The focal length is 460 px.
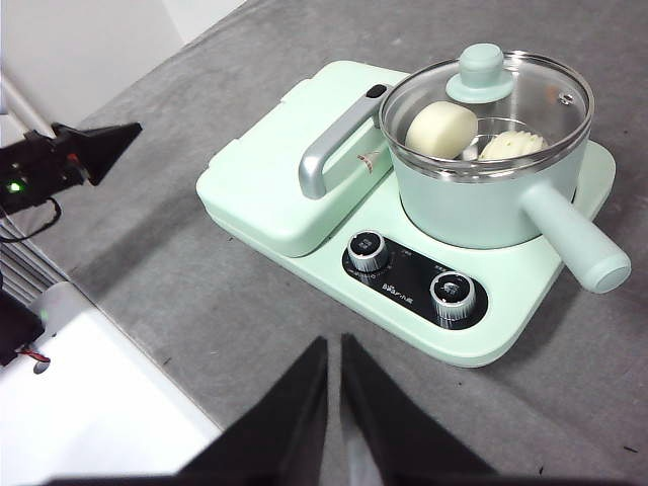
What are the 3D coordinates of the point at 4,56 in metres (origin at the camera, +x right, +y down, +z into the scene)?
(-0.840, -0.476, 1.165)

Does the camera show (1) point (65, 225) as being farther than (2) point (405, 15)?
No

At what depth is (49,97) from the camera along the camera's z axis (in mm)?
1282

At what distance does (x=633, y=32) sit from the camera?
59.6 centimetres

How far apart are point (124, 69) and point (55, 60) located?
0.19 metres

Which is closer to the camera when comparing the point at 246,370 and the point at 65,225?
the point at 246,370

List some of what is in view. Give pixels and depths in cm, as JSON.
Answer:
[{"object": "ribbed dome bun", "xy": [515, 147], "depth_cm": 35.8}, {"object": "mint-green cylindrical steamer pot", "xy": [486, 197], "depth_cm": 33.4}, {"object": "smooth rounded bun", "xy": [440, 128], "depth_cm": 39.4}]

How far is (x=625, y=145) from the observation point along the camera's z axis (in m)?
0.48

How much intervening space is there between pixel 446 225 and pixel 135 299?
1.170 ft

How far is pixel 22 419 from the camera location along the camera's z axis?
0.46 metres

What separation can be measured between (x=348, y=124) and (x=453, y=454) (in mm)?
377

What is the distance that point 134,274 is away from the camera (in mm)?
543

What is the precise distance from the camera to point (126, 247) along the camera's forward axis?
577 mm

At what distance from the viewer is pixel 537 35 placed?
0.64 metres

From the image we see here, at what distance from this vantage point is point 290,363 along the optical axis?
421mm

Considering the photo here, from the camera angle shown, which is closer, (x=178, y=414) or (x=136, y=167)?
(x=178, y=414)

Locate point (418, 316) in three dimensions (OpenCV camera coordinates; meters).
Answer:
(0.068, 0.059, 0.358)

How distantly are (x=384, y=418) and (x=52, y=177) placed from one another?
464mm
